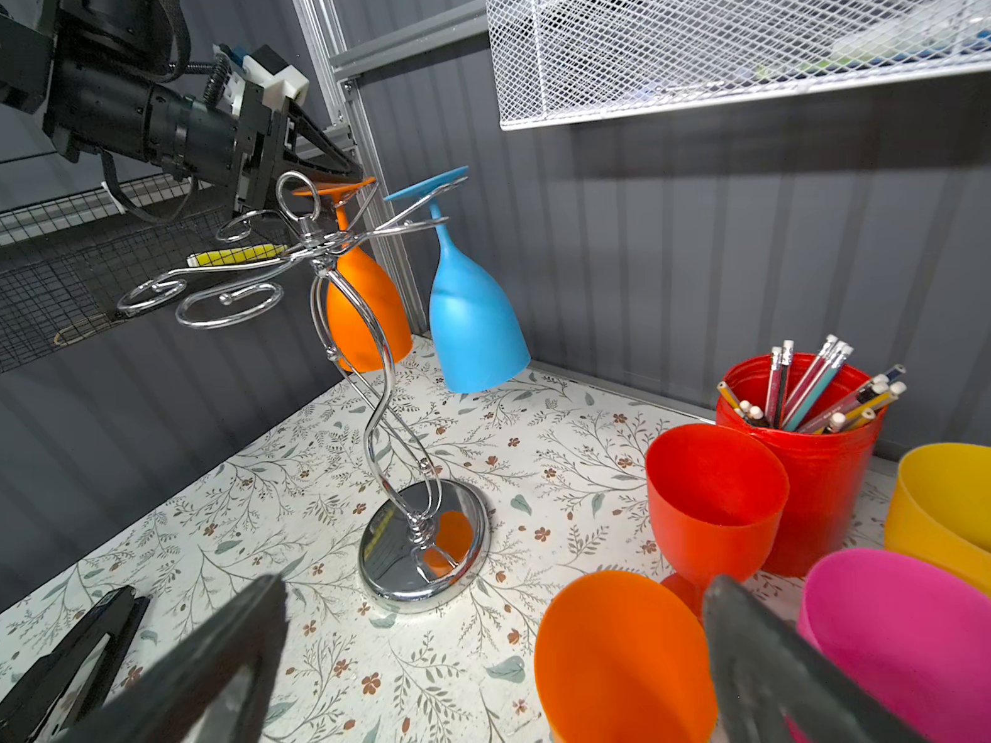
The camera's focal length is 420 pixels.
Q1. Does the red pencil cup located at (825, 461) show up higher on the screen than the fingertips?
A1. Yes.

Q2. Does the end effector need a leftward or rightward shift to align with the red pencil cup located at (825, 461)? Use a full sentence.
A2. Relative to my fingers, the red pencil cup located at (825, 461) is on my right.

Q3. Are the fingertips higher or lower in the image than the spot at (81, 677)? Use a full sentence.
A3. The fingertips are higher in the image.

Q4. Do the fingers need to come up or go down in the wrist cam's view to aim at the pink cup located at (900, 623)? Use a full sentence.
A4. Going by the hand-eye camera, the hand must shift toward the pink cup located at (900, 623) down.

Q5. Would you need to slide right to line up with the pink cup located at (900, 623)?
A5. Yes

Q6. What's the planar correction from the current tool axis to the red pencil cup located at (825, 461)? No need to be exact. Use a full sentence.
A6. The gripper should go 24 cm to the right and 11 cm down.

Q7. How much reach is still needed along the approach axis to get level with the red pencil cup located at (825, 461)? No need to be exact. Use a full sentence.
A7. The remaining forward travel before the fingers are even with the red pencil cup located at (825, 461) is 17 cm.

